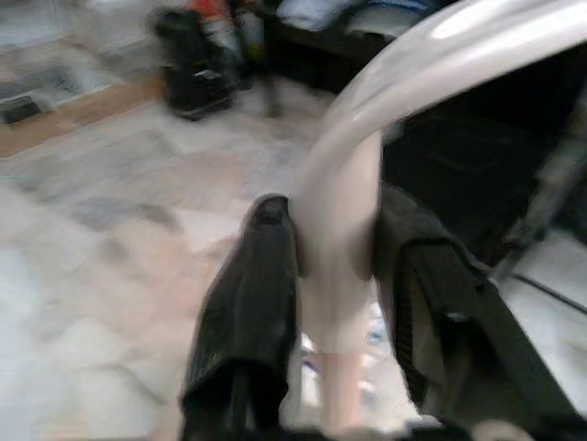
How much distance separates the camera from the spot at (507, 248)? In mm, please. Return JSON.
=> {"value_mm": 903}
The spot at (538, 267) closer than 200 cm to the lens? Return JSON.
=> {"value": true}
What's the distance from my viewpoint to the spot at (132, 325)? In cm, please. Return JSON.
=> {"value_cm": 89.3}
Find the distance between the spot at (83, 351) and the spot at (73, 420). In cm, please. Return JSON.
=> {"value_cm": 14.1}
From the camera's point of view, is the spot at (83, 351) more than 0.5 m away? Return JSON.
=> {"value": true}
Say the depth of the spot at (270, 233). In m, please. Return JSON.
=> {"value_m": 0.072}
